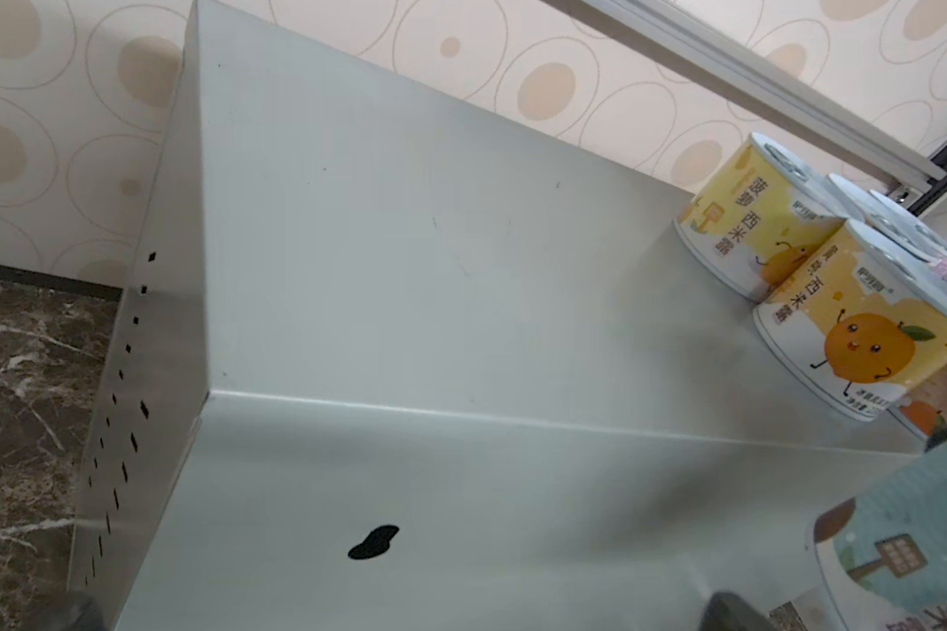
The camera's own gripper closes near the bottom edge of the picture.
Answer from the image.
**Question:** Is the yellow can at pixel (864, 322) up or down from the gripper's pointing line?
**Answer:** Shift down.

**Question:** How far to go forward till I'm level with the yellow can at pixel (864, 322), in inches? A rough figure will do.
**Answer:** Roughly 7 in ahead of the tips.

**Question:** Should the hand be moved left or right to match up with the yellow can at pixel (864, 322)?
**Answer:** From what I can see, right.

